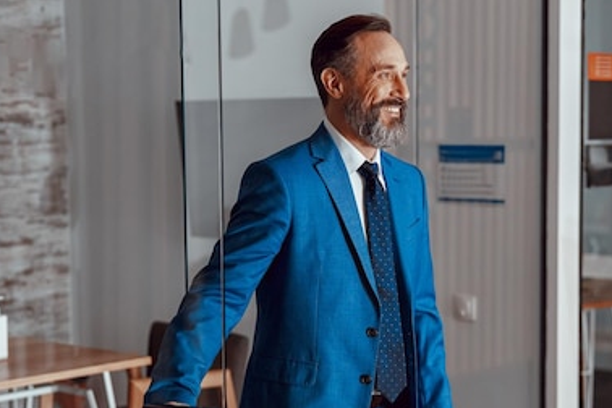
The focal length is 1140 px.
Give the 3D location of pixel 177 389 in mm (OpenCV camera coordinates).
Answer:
(-255, 368, 2265)

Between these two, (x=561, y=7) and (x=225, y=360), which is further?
(x=561, y=7)

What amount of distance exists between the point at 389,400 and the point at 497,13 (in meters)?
1.63

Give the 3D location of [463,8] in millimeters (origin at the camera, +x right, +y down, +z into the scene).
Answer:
(484, -597, 3482)

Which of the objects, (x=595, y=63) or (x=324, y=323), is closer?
(x=324, y=323)

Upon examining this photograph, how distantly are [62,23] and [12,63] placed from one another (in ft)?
0.44

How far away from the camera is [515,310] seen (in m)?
3.71

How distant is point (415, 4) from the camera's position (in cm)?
313

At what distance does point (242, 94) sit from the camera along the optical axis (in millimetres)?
2452

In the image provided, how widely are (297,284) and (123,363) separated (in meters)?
0.43

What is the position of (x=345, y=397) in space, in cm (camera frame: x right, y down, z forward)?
(8, 40, 234)

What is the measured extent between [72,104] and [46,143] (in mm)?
98

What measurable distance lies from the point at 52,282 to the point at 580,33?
2.08 m

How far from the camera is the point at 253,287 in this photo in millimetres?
2299

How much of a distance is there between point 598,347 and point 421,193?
143cm

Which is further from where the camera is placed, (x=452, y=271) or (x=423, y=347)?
(x=452, y=271)

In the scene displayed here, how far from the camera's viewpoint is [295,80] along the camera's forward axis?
245 cm

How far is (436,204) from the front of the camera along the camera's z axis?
350 cm

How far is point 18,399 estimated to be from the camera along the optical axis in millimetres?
2403

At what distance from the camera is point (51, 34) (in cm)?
242

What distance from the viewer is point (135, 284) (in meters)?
2.45
